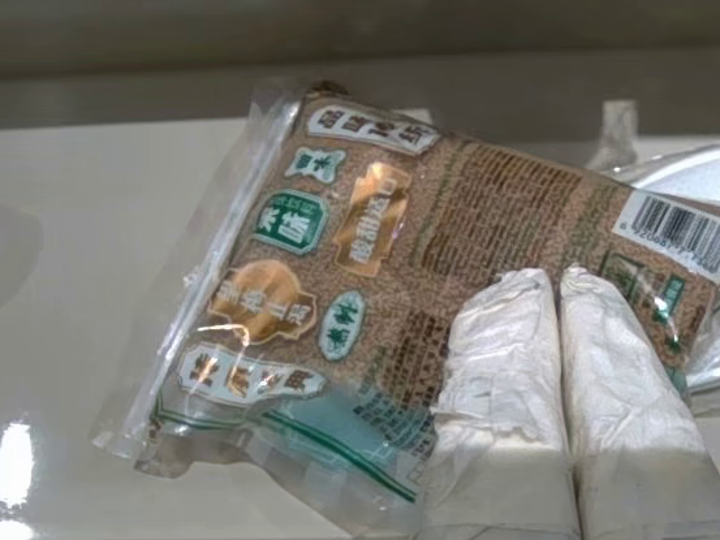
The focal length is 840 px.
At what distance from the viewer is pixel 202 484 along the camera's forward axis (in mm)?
461

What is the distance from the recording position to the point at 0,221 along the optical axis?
52.0cm

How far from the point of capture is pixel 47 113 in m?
0.531

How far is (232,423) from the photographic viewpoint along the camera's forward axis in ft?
1.318

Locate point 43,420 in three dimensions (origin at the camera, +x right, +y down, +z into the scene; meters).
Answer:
(-0.170, 0.084, 0.487)

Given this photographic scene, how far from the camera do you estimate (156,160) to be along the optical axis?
51.1cm

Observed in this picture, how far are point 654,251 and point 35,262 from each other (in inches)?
13.44

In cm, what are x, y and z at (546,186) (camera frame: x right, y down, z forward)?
(8.3, -3.6, 37.9)

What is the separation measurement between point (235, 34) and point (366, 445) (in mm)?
236

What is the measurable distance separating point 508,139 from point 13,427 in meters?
0.312

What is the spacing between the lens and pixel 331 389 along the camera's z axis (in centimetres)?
39.5

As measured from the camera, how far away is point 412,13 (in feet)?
1.464

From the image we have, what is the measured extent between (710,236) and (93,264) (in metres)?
0.332

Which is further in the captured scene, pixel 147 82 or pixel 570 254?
pixel 147 82

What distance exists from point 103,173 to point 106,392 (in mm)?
125

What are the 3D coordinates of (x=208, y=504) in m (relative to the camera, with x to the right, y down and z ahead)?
(-0.079, 0.126, 0.458)

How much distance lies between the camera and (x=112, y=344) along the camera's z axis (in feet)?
1.604

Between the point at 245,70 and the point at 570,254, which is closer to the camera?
the point at 570,254

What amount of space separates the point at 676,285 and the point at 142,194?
303 mm

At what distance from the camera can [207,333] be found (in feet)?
1.369
